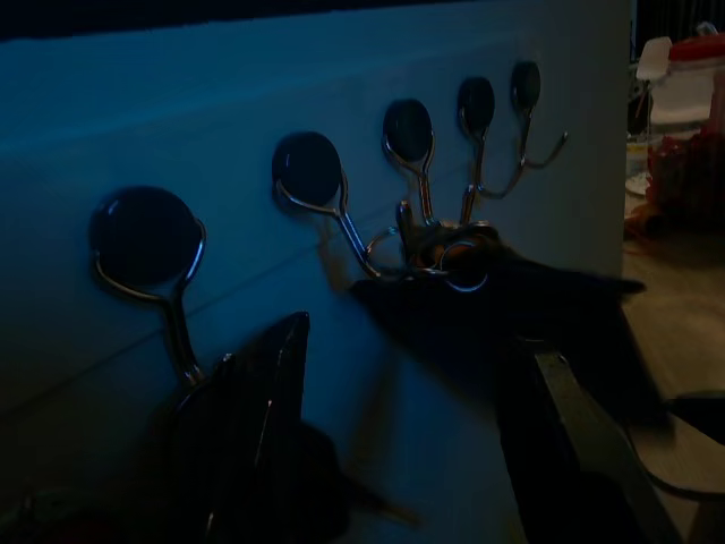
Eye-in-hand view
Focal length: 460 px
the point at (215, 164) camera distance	9.4 centimeters
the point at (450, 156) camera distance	17.1 centimeters
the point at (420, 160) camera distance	16.9 centimeters
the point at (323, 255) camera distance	12.6 centimeters
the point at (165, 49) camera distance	8.7 centimeters
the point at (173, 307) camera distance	10.0 centimeters
